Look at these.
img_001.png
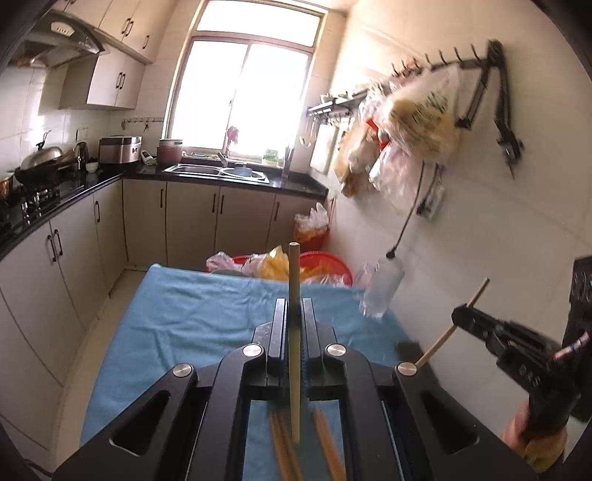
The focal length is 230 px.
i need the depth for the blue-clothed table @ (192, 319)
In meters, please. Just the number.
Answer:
0.44
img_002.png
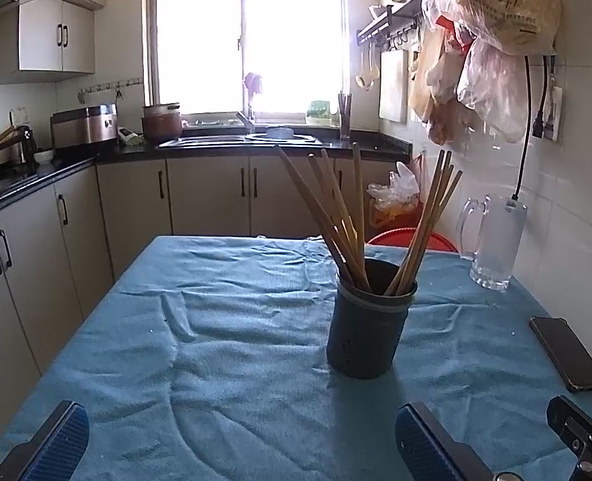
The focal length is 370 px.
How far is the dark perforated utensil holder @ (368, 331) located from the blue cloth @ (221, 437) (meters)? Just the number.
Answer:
0.17
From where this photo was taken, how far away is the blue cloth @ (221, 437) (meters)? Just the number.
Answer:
0.27
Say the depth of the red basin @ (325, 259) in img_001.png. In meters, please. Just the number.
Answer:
1.08
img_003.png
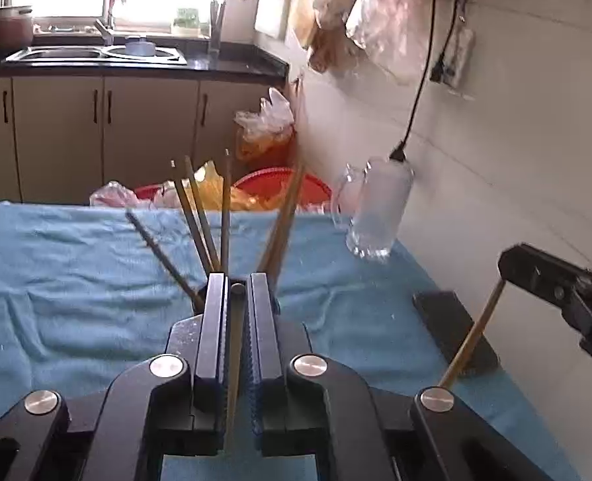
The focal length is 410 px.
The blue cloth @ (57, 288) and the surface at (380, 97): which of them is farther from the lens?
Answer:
surface at (380, 97)
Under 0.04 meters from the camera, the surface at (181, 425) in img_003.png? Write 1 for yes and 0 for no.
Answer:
0
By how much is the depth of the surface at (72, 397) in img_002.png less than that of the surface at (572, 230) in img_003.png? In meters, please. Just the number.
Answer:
0.23
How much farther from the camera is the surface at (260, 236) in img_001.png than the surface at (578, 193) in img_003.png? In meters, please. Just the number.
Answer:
1.08
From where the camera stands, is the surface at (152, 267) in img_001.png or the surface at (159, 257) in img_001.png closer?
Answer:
surface at (152, 267) in img_001.png
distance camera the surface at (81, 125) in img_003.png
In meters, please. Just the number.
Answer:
1.34
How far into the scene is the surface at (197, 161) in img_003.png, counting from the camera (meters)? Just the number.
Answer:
1.59
